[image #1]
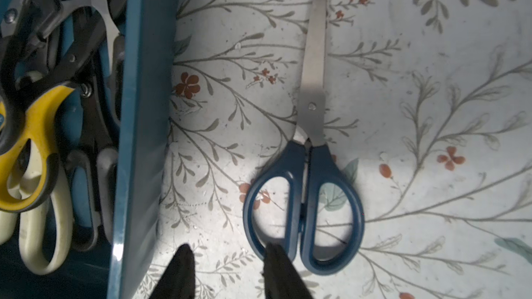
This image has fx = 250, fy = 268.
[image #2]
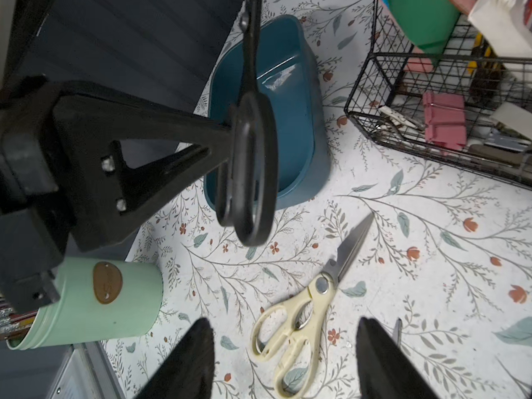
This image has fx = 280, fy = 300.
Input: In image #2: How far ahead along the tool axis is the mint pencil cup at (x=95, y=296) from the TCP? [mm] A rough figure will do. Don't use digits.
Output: One hundred ninety-nine millimetres.
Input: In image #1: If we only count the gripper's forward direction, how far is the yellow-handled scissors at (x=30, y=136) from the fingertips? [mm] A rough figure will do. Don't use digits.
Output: Sixty-eight millimetres.
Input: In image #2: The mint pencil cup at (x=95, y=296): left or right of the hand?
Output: Left.
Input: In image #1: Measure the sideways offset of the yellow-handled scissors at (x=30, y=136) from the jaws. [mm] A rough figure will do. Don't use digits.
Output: Left one hundred twenty-five millimetres.
